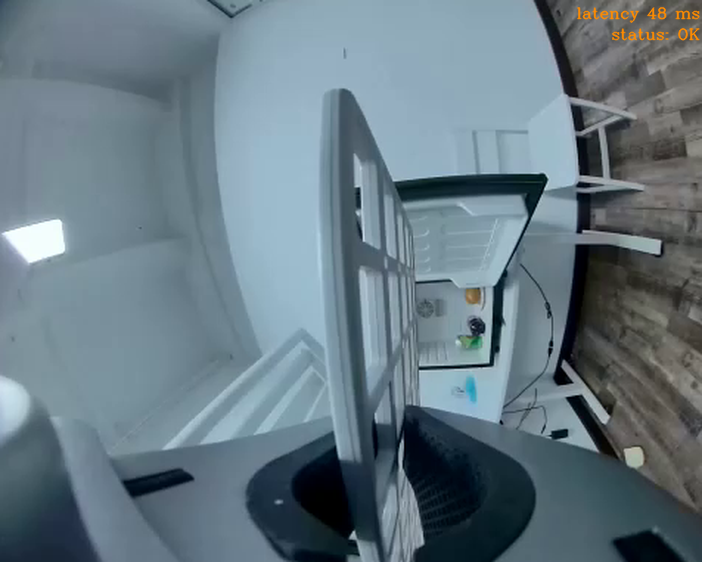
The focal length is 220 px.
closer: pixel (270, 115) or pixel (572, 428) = pixel (572, 428)
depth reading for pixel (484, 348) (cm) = 79.1
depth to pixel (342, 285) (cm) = 6.3
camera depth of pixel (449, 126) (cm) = 97.1
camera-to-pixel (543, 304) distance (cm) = 99.1
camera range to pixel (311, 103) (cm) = 116.0
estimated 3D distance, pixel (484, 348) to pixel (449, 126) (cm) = 113.1
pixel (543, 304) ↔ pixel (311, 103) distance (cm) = 181.9
